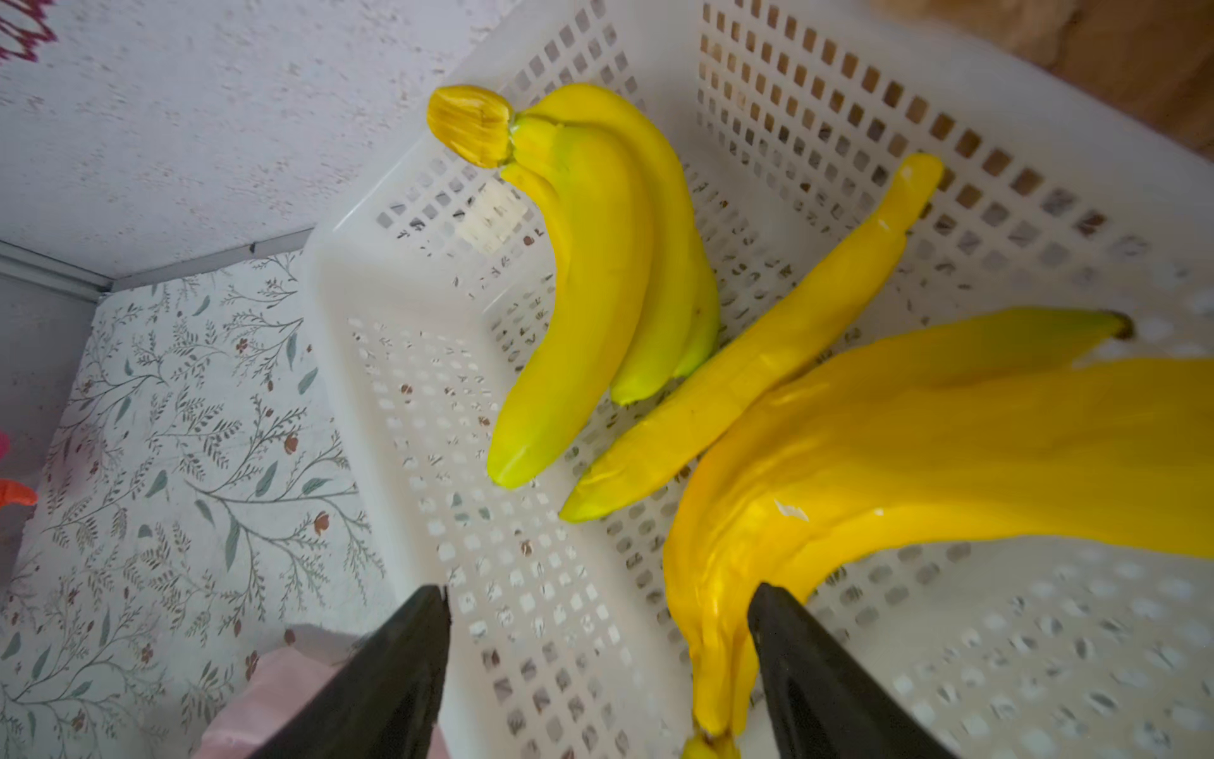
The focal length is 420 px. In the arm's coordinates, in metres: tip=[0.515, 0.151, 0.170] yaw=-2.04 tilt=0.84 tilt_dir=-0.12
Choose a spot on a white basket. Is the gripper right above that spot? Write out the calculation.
White basket: pixel (1039, 646)
Spot straight below the gripper: (679, 572)
Offset right in the image ≈ 0.134 m
Offset up in the image ≈ -0.025 m
Image right, in the arm's axes = (cos(yaw), sin(yaw)) = (cos(-2.04), sin(-2.04)) = (-0.452, -0.892)
Image up, in the arm's axes = (-sin(yaw), cos(yaw)) = (0.892, -0.452)
Move = offset right × image right + offset up × image up = 0.134 × (-0.452, -0.892) + (-0.025) × (0.892, -0.452) = (-0.083, -0.108) m
Goal = tip + move = (0.515, 0.151) + (-0.083, -0.108) = (0.432, 0.043) m
Length of the move = √((-0.083)² + (-0.108)²) = 0.136 m
Lined up (within 0.02 m)? 0.136 ≥ 0.02, so no
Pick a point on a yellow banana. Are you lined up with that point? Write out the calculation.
Yellow banana: pixel (781, 343)
Spot straight below the gripper: (679, 572)
Offset right in the image ≈ 0.049 m
Offset up in the image ≈ 0.091 m
Image right, in the arm's axes = (cos(yaw), sin(yaw)) = (cos(-2.04), sin(-2.04)) = (-0.452, -0.892)
Image up, in the arm's axes = (-sin(yaw), cos(yaw)) = (0.892, -0.452)
Move = offset right × image right + offset up × image up = 0.049 × (-0.452, -0.892) + 0.091 × (0.892, -0.452) = (0.059, -0.085) m
Goal = tip + move = (0.515, 0.151) + (0.059, -0.085) = (0.574, 0.066) m
Length of the move = √(0.059² + (-0.085)²) = 0.103 m
Lined up (within 0.02 m)? 0.103 ≥ 0.02, so no
